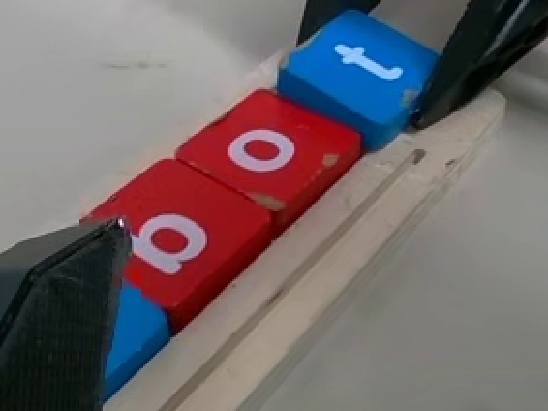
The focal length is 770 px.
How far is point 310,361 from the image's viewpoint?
14.4cm

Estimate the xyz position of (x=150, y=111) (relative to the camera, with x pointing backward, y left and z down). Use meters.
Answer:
(-0.202, 0.032, -0.025)

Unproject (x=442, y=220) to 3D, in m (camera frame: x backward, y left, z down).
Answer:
(-0.171, -0.038, 0.003)

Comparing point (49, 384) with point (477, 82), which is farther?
point (477, 82)

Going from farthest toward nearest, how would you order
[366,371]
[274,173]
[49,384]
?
[274,173] > [366,371] > [49,384]

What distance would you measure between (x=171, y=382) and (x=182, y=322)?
0.041 feet

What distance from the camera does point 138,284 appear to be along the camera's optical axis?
0.479 ft

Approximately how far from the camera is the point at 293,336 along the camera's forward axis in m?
0.147

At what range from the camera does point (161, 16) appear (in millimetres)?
237

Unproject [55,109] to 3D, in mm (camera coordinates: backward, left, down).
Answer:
(-204, 57, -25)

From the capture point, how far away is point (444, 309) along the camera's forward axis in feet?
0.500

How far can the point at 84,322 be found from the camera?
88 millimetres

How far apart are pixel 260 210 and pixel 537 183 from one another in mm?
69

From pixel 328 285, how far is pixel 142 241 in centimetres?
3.8

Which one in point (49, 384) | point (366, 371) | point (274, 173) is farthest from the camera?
point (274, 173)

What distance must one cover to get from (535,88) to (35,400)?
0.561ft

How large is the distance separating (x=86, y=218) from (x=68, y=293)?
0.255 ft

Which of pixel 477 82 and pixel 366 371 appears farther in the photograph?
pixel 477 82

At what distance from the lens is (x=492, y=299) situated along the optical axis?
0.505ft

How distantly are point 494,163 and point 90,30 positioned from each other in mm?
127

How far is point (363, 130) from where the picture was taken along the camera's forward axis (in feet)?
0.583

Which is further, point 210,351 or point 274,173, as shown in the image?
point 274,173

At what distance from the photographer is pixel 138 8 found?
24.1 cm
